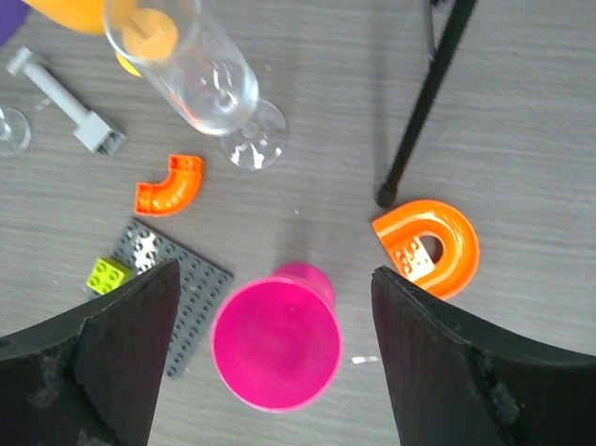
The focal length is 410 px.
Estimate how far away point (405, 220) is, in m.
0.39
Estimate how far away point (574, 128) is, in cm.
38.7
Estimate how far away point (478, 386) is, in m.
0.07
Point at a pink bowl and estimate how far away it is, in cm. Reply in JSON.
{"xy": [254, 320], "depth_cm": 29.2}
